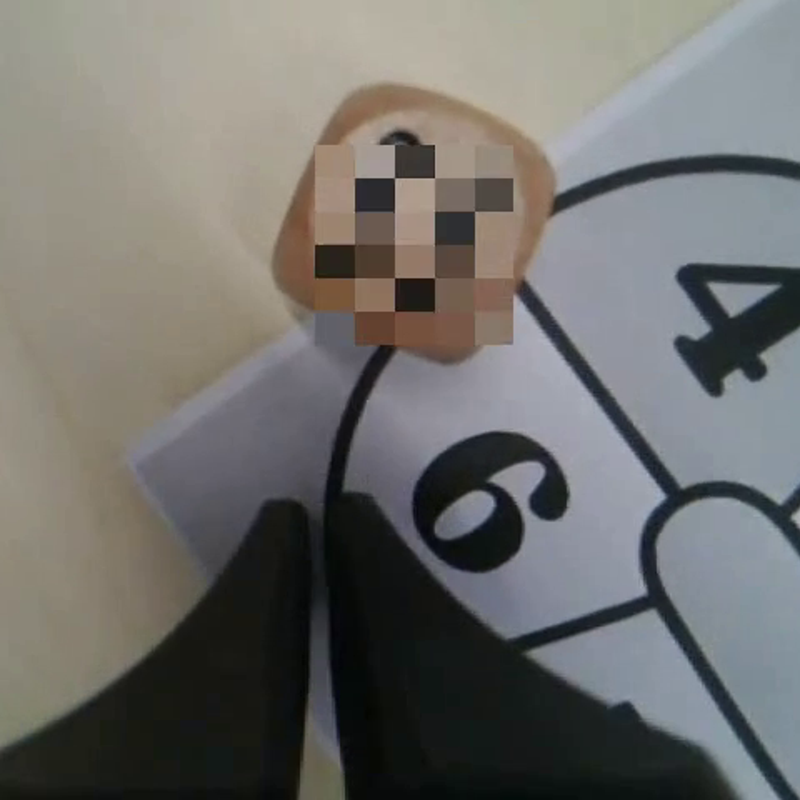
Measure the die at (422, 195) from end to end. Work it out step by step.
Actual size ~ 3.0 cm
Opposite edges: (377, 344), (452, 99)
Size in the image = sqrt((452 - 377)**2 + (344 - 99)**2) = 256 px
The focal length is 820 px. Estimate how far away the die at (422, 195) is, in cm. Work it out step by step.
Depth = focal length * actual size / size in the image = 820 * 3.0 / 256 = 9.6 cm
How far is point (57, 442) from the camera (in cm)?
13.3
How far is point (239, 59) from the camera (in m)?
0.13
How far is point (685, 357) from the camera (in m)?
0.12
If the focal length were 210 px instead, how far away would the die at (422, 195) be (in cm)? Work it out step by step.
Depth = focal length * actual size / size in the image = 210 * 3.0 / 256 = 2.5 cm
